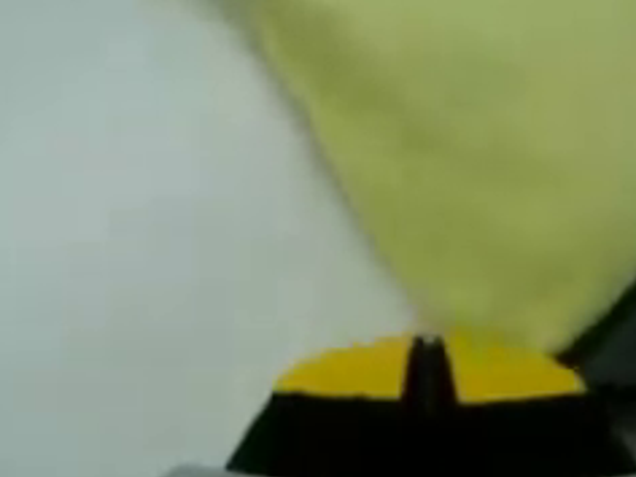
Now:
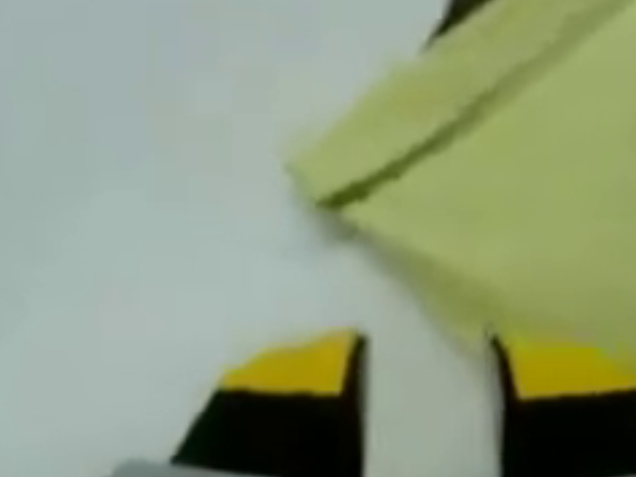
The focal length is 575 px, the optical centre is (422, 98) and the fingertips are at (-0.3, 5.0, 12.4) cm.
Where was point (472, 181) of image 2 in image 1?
out of view
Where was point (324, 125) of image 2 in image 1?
out of view
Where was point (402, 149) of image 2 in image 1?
out of view
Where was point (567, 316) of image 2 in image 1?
[448, 96]
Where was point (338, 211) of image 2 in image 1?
out of view
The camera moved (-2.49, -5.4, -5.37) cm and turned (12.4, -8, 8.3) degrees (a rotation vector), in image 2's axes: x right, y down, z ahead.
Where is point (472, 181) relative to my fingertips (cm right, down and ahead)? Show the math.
Same point in image 1: out of view, so can't triangulate
Depth by eye ≈ 21.7 cm
Right of the camera = (x − centre x) × depth / focal length = (472 − 422) × 21.7 / 575 = 1.9 cm
Down from the camera = (y − centre y) × depth / focal length = (181 − 98) × 21.7 / 575 = 3.1 cm
Offset = (right, down, depth) − fingertips = (1.9, 3.1, 21.7) − (-0.3, 5.0, 12.4) = (2.2, -1.9, 9.3) cm
Would closing now pinch that exact spot? no
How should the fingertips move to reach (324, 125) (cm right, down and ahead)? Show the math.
Same point in image 1: out of view, so can't triangulate
Depth by eye ≈ 22.8 cm
Right of the camera = (x − centre x) × depth / focal length = (324 − 422) × 22.8 / 575 = -3.9 cm
Down from the camera = (y − centre y) × depth / focal length = (125 − 98) × 22.8 / 575 = 1.1 cm
Offset = (right, down, depth) − fingertips = (-3.9, 1.1, 22.8) − (-0.3, 5.0, 12.4) = (-3.6, -3.9, 10.4) cm
Would closing now pinch that exact spot? no
